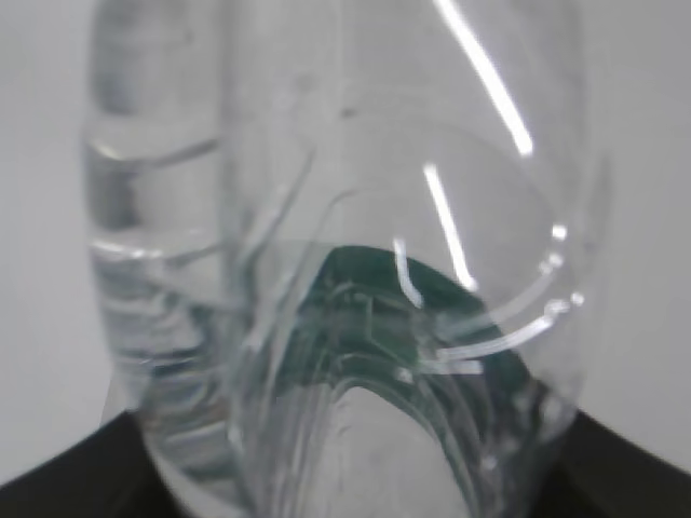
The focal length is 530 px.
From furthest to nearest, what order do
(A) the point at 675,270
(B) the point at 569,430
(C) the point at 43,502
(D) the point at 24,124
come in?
(D) the point at 24,124
(A) the point at 675,270
(B) the point at 569,430
(C) the point at 43,502

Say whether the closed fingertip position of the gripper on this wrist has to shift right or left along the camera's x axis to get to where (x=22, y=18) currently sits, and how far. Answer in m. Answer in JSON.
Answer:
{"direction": "left", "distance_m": 0.226}

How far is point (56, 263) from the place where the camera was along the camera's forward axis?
1.390ft

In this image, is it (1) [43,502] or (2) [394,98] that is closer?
(1) [43,502]

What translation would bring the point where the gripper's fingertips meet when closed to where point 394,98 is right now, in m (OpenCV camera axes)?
(0.033, -0.122, 0.240)

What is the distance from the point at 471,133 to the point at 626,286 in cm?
13.6

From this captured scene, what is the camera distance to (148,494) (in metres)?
0.07

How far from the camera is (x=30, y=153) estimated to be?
39.5 centimetres

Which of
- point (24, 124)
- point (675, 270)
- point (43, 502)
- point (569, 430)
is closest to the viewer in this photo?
point (43, 502)

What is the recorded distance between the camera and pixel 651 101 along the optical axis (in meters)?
0.32

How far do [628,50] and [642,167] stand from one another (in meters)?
0.07

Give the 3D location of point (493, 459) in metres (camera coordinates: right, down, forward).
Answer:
(0.026, 0.039, 0.096)

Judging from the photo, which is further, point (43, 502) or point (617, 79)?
point (617, 79)

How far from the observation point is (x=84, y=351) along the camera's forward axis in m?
0.45

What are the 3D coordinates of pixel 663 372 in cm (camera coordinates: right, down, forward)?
(18.2, 7.7, 30.9)

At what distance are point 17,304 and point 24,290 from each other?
0.44 inches

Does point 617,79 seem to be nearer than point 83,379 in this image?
Yes

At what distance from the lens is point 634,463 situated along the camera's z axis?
2.76 inches

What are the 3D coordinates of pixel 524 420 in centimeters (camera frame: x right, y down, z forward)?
(2.7, 2.8, 8.2)

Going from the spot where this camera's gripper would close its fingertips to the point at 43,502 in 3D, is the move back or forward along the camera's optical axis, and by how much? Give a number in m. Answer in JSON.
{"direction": "back", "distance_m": 0.061}

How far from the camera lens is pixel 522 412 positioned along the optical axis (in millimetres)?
84

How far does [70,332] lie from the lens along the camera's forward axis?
43.7 cm

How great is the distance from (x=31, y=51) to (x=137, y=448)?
0.40m

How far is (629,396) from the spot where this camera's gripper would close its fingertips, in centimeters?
26.6

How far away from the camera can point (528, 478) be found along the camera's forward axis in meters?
0.08

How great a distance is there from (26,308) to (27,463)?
12.3 centimetres
